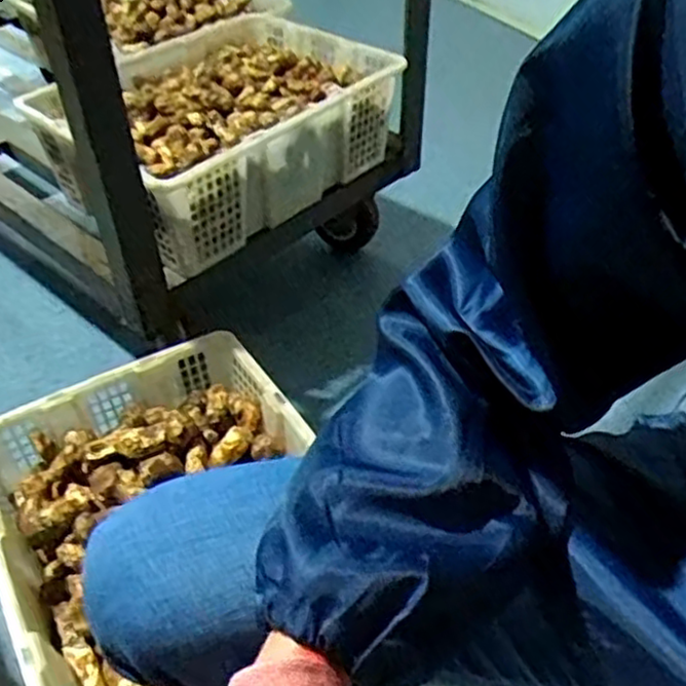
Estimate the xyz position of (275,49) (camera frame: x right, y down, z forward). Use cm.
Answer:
(-10.5, -45.9, 117.0)

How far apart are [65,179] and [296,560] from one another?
95.2cm

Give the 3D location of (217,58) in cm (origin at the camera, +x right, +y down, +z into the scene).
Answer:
(-19.1, -43.2, 113.3)

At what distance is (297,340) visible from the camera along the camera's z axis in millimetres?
1281

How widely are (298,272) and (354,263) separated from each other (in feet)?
0.488

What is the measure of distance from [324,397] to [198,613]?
735 millimetres

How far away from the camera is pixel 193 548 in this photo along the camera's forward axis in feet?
1.215

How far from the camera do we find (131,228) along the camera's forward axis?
0.873 meters

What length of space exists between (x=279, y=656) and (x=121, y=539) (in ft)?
0.405

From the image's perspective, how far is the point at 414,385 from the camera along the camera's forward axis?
1.241 feet

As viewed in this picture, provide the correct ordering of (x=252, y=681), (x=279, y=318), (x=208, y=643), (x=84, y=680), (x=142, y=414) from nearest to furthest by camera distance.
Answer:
(x=252, y=681), (x=208, y=643), (x=84, y=680), (x=142, y=414), (x=279, y=318)

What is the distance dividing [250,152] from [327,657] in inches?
28.67

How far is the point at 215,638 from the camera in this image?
0.367m

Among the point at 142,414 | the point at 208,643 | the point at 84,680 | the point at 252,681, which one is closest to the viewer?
the point at 252,681

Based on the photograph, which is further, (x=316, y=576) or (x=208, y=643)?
(x=208, y=643)

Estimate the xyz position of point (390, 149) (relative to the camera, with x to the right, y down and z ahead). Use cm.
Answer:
(7.7, -31.2, 119.9)

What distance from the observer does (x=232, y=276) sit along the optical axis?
1063 millimetres

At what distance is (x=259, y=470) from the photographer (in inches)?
16.09

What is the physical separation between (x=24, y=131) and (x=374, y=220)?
621mm

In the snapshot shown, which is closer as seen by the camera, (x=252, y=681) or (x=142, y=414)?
(x=252, y=681)

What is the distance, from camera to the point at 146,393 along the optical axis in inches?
38.68

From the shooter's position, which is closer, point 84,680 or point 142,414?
point 84,680

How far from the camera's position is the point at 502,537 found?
0.344 m
